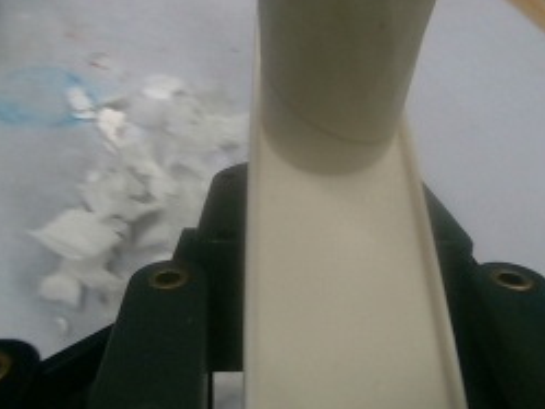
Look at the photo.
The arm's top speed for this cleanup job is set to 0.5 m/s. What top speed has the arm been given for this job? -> 0.5 m/s
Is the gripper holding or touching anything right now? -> It seems to be holding a long, cream-coloured piece with raised edges between its dark jaws.
Give me the range from the camera to the scraps at pixel (130, 171). [inches] Leave out the unit. -> 9.0
Between the spot at pixel (338, 200) and the scraps at pixel (130, 171), how far is it, in inches? Leave out the unit. -> 6.5
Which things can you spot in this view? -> Dark gripper parts, a long cream piece, a pale rounded object, white scraps, a blue mark, a pale surface
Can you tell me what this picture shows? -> A dark gripper with a long cream-coloured piece between its jaws is seen over a pale surface, with a pile of torn white scraps lying off to the left.
